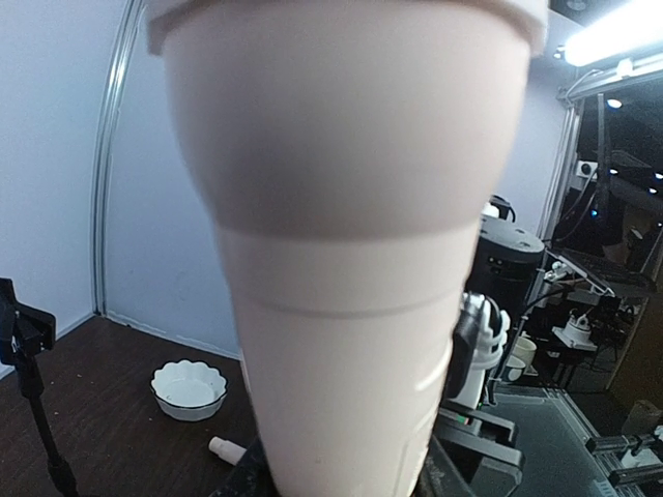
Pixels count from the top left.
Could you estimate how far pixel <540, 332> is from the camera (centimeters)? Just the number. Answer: 117.4
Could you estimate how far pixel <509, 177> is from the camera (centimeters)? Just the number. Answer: 65.9
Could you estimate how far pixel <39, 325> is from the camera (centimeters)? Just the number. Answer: 18.5
